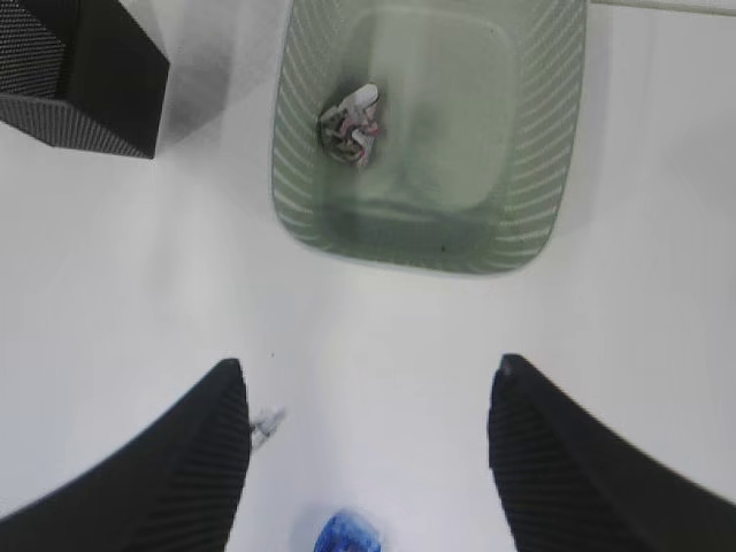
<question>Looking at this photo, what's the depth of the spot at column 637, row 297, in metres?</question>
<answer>Roughly 0.367 m from the viewpoint.</answer>
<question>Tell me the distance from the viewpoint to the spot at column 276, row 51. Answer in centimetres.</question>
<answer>It's 39.1 cm away.</answer>
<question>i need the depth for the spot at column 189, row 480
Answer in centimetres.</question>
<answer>Around 8.5 cm.</answer>
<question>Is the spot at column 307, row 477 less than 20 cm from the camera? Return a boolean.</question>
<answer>False</answer>
